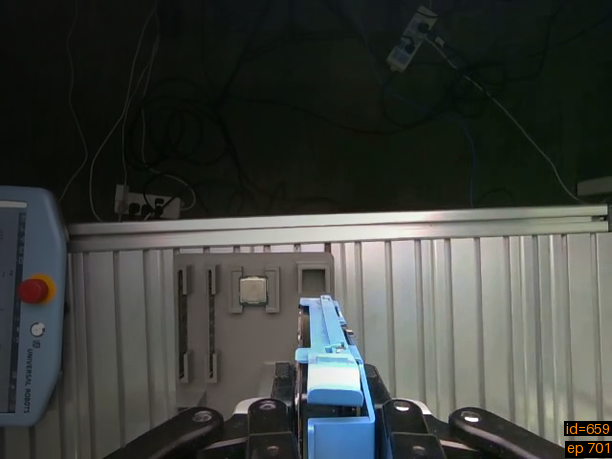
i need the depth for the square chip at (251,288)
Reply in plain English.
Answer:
It's about 47.3 cm away.
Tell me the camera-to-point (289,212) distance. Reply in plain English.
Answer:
Looks like 132.1 cm.
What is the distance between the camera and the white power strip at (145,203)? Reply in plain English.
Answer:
About 130.7 cm from the camera.
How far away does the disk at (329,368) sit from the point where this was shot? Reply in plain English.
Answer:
Roughly 13.0 cm.
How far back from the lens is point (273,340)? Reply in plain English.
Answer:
Maybe 48.5 cm.
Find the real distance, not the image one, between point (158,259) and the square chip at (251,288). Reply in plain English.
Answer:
Just about 13.0 cm.
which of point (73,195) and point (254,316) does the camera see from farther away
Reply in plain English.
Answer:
Probably point (73,195).
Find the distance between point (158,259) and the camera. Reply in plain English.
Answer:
The camera is 49.0 cm from point (158,259).
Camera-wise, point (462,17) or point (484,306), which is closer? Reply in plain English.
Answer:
That's point (484,306).
